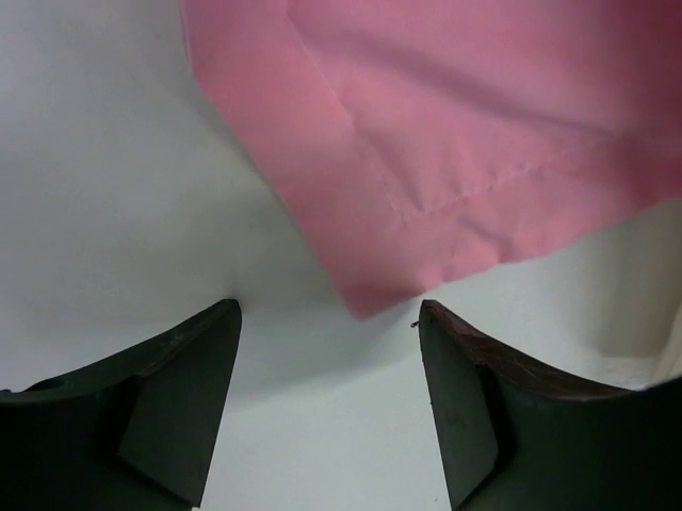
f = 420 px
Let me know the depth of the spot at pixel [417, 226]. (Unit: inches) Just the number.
5.5
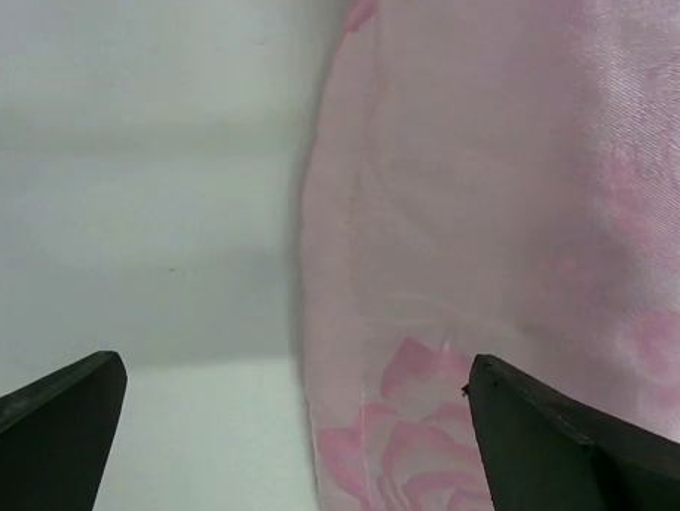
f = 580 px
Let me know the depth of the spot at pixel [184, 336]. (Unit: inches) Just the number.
9.9
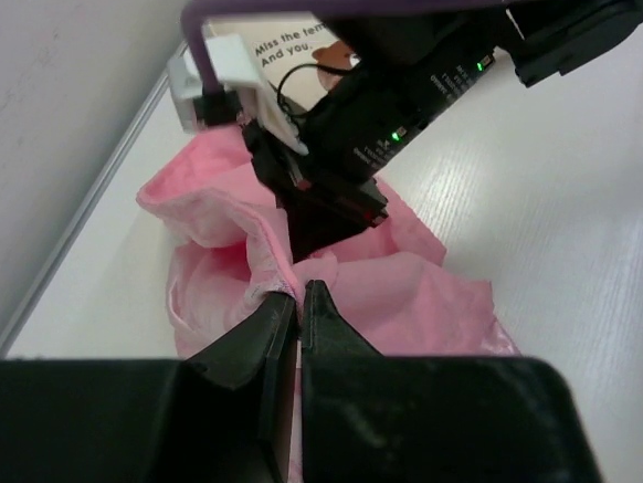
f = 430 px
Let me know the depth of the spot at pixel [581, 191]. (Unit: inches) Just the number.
18.0
